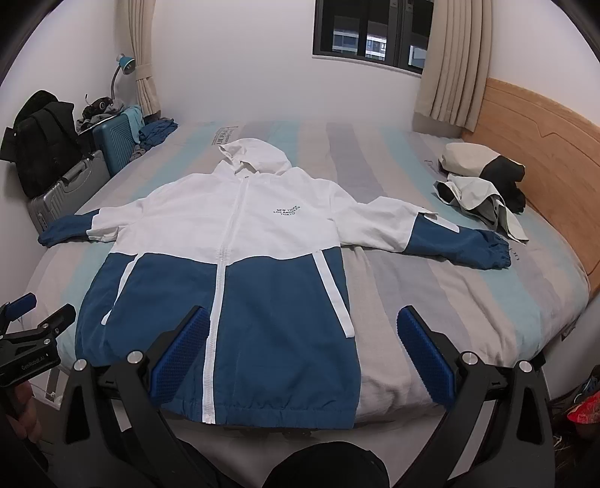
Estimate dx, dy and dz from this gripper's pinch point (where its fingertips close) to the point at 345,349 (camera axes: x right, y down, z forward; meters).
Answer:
(0.058, 0.109, 0.165)

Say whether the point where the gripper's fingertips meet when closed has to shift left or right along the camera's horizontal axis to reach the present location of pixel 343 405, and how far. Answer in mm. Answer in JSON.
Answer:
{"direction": "right", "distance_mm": 50}

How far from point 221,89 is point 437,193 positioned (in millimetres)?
1272

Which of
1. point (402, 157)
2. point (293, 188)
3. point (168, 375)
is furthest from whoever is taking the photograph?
point (402, 157)

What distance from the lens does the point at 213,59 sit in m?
0.93

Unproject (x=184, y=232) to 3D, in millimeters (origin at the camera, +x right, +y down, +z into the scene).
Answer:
(-260, -27, 450)

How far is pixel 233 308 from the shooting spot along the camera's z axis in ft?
1.12

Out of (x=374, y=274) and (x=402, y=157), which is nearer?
(x=374, y=274)

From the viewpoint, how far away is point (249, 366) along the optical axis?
26.9 cm

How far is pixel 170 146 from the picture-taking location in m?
0.96

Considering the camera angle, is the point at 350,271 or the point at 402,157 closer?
the point at 350,271

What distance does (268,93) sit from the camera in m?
1.11

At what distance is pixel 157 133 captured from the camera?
3.320ft

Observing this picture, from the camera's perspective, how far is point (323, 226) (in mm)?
480

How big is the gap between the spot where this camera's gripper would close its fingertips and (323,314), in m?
0.22

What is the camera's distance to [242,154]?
0.80m

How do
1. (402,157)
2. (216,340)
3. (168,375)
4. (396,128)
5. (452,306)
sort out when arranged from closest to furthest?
1. (168,375)
2. (216,340)
3. (452,306)
4. (402,157)
5. (396,128)

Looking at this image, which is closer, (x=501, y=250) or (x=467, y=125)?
(x=501, y=250)

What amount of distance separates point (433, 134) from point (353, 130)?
0.63 metres

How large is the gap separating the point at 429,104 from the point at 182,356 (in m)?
1.52

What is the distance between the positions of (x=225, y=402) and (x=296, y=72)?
1438mm

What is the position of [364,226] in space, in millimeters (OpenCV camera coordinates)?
(130, -41, 477)

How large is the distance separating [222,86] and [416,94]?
120.4 centimetres

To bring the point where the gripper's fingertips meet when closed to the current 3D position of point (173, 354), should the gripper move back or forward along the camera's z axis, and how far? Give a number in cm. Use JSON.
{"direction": "back", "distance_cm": 5.9}

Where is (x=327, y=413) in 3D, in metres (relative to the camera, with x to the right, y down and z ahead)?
(0.029, 0.215, 0.233)

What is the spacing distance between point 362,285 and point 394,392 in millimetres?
200

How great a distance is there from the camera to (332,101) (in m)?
1.16
